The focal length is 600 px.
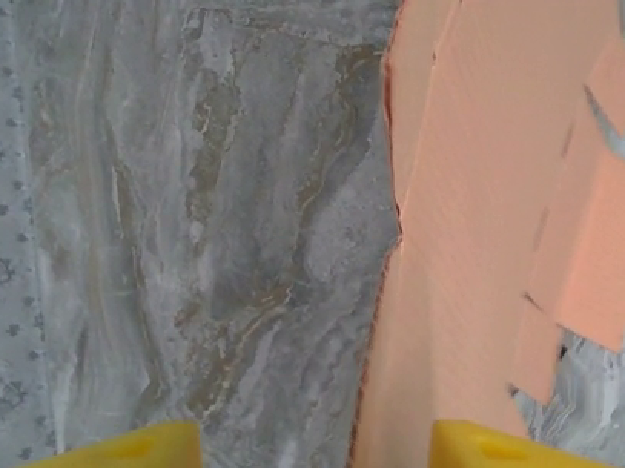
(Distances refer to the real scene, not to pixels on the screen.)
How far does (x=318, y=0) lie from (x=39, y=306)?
1.268 feet

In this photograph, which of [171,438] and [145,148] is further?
[145,148]

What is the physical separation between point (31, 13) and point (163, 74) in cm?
18.7

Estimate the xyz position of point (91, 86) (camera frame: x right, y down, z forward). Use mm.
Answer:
(-200, -133, 539)

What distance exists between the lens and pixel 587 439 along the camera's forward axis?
0.35m

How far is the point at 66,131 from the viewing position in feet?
1.81

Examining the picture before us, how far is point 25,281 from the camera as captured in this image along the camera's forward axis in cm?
58.3

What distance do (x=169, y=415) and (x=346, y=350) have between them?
0.17 m

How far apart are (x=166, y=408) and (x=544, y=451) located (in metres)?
0.46

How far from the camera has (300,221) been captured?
439mm

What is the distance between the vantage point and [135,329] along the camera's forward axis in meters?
0.52

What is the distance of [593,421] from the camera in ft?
1.15

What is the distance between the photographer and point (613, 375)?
345 mm

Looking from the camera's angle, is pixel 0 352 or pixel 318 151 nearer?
pixel 318 151

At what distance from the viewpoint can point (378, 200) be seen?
1.349ft

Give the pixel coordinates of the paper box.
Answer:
[498, 135]

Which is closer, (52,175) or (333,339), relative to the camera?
(333,339)

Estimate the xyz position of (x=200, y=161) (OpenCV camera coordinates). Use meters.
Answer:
(-0.090, -0.058, 0.482)
